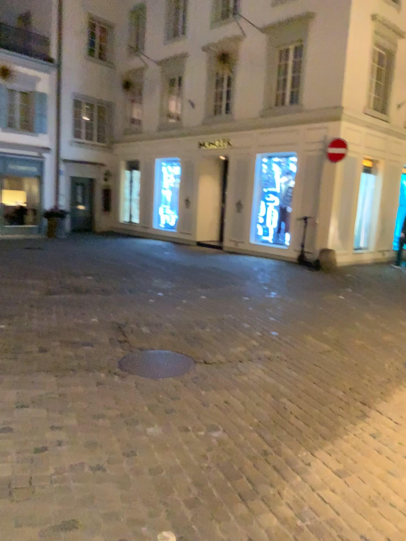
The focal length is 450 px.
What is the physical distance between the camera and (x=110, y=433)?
2910mm

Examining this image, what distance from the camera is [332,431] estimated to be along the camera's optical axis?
3092mm

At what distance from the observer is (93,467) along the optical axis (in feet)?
8.30

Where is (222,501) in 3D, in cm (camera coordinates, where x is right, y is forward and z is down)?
(10, 230, 120)

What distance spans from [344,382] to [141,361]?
1.87 metres

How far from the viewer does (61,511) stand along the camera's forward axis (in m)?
2.17

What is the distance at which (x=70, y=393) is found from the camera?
138 inches

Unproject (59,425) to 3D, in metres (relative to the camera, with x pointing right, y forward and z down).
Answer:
(-0.94, 2.99, 1.06)

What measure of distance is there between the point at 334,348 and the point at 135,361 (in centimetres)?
212

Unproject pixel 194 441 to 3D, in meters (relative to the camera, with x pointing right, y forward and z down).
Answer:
(-0.05, 2.86, 1.12)

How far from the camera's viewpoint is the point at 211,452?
9.00ft

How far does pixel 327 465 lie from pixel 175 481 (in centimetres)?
91

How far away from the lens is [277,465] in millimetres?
2646

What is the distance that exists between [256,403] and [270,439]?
22.1 inches

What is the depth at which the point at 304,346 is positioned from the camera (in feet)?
16.2

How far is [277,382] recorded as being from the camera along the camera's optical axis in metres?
3.94
